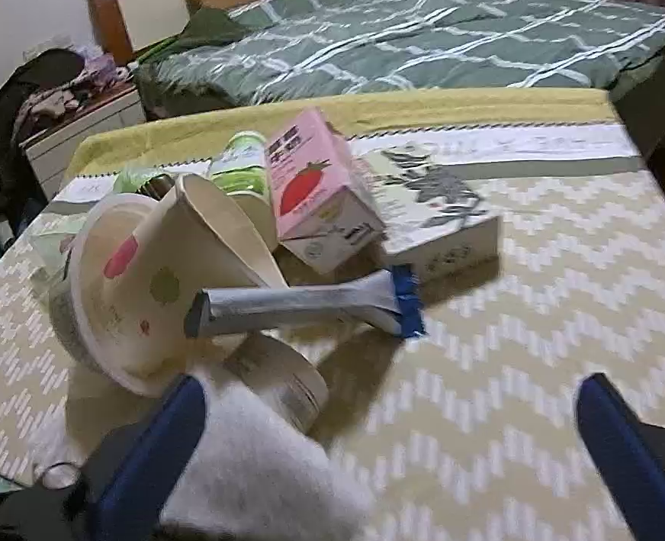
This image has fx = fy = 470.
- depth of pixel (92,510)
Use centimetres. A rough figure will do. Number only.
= 7
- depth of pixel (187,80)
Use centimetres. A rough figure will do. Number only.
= 151
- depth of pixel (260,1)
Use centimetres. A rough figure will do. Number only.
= 204
